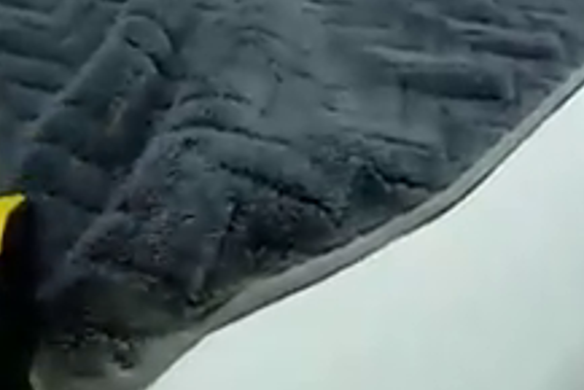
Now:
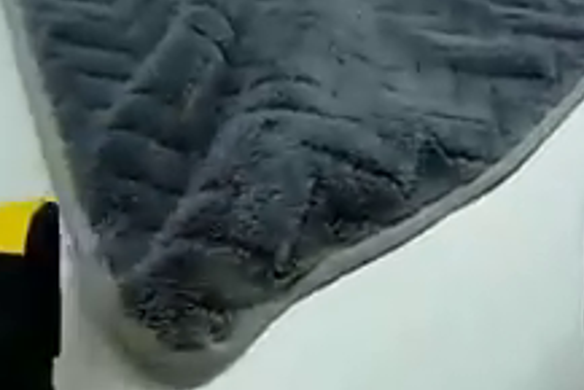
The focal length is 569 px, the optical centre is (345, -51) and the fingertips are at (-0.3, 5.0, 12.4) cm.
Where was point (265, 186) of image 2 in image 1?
[177, 210]
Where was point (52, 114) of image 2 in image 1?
out of view
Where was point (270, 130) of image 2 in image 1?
[189, 150]
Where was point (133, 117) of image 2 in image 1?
[57, 130]
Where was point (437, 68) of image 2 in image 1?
[384, 86]
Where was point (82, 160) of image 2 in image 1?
[4, 172]
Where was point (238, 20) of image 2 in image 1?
[178, 31]
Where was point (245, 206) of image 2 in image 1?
[154, 230]
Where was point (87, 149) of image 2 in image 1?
[11, 161]
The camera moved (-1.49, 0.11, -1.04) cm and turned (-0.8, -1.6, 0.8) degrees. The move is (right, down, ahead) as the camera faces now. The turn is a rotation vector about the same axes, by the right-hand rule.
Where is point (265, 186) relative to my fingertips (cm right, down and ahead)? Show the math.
In image 1: (177, 210)
Lens distortion: too large to triangulate
Depth: about 13.2 cm
Right of the camera: about -2.0 cm
Down from the camera: about 5.9 cm
From the fingertips = (right, down, depth) - fingertips = (-2.0, 5.9, 13.2) - (-0.3, 5.0, 12.4) = (-1.7, 0.9, 0.8) cm
Between the fingers? maybe
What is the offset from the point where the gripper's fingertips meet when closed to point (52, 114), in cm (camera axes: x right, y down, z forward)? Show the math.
In image 1: out of view, so can't triangulate
Depth: about 15.9 cm
Right of the camera: about -9.4 cm
Down from the camera: about 5.3 cm
From the fingertips = (right, down, depth) - fingertips = (-9.4, 5.3, 15.9) - (-0.3, 5.0, 12.4) = (-9.1, 0.3, 3.5) cm
Between the fingers? no
